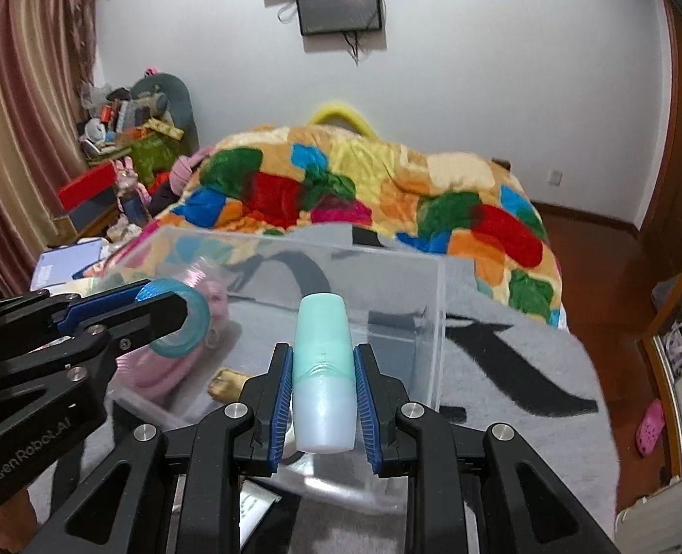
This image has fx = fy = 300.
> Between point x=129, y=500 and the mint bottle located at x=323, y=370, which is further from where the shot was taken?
I think the mint bottle located at x=323, y=370.
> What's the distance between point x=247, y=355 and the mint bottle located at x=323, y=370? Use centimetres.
14.3cm or so.
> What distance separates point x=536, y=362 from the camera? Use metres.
Depth: 0.206m.
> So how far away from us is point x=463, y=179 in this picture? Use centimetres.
Roughly 64.0cm.
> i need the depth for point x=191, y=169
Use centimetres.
The camera is 82.4cm from point x=191, y=169.
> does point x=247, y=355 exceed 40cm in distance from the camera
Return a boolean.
False
